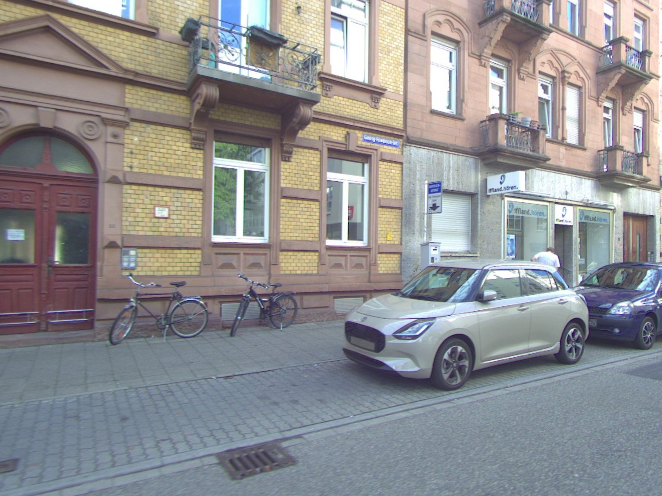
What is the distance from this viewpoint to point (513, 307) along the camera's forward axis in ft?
18.7

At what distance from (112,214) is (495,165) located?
994 cm

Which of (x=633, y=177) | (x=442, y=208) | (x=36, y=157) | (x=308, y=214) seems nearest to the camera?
(x=36, y=157)

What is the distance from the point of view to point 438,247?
458 inches

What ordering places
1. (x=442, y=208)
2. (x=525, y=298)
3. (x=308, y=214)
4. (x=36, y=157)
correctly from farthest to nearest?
1. (x=442, y=208)
2. (x=308, y=214)
3. (x=36, y=157)
4. (x=525, y=298)

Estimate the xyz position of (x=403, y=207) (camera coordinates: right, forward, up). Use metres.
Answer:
(1.80, 10.71, 0.96)

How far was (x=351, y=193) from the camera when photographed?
12028 mm

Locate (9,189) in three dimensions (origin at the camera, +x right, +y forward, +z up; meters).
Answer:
(-5.10, 7.12, 0.89)

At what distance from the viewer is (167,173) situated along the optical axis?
797 centimetres

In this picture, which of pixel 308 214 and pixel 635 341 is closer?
pixel 635 341

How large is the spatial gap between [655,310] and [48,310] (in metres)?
10.5

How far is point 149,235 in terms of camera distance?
7.83 metres

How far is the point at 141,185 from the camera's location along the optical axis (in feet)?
25.6

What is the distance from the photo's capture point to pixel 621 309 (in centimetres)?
727

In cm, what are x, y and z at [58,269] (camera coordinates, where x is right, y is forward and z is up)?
(-456, 746, -34)

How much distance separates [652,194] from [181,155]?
18.2 metres

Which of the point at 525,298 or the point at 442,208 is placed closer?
the point at 525,298

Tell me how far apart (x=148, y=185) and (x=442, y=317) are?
5.67 m

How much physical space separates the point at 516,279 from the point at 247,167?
222 inches

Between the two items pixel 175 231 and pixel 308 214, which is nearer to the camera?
pixel 175 231

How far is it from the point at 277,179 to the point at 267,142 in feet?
2.53

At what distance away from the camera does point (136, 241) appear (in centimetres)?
770

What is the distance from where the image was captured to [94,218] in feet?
24.6
